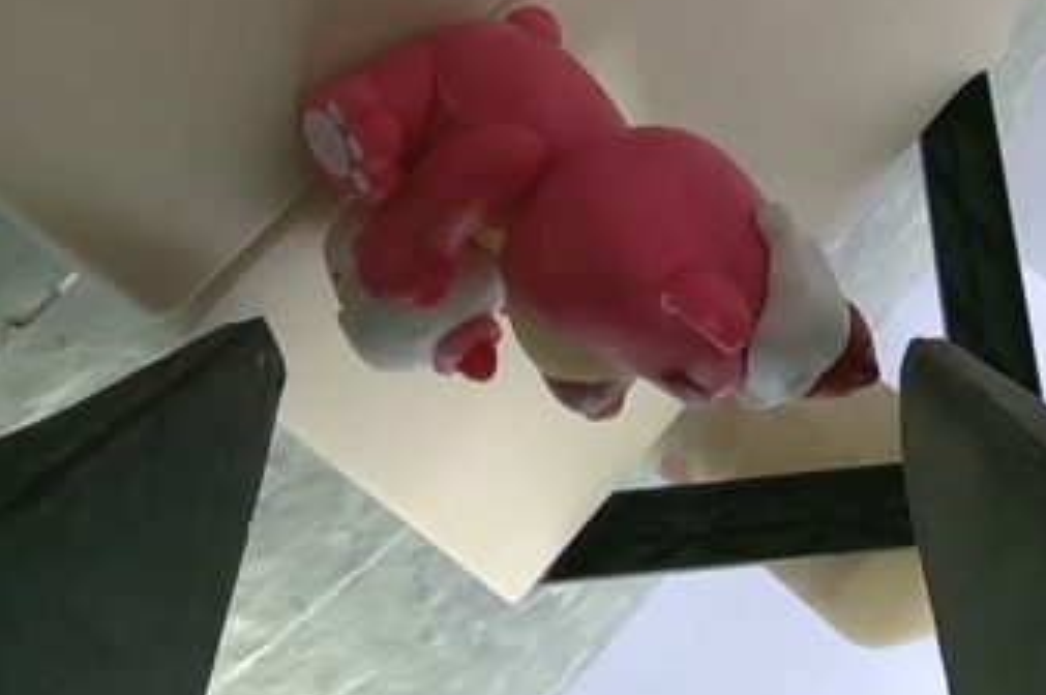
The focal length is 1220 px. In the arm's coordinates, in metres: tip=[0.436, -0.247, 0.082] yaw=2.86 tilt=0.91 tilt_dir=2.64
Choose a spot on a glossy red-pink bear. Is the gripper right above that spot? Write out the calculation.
Glossy red-pink bear: at (578, 234)
Spot straight below the gripper: (583, 350)
Offset right in the image ≈ 0.004 m
Offset up in the image ≈ 0.020 m
Image right, in the arm's axes = (cos(yaw), sin(yaw)) = (cos(2.86), sin(2.86)) = (-0.961, 0.278)
Image up, in the arm's axes = (-sin(yaw), cos(yaw)) = (-0.278, -0.961)
Move = offset right * image right + offset up * image up = 0.004 * (-0.961, 0.278) + 0.020 * (-0.278, -0.961) = (-0.009, -0.018) m
New position = tip + move = (0.436, -0.247) + (-0.009, -0.018) = (0.427, -0.265) m
Distance to move = sqrt((-0.009)^2 + (-0.018)^2) = 0.02012 m
Lined up (within 0.02 m)? 0.02012 >= 0.02, so no
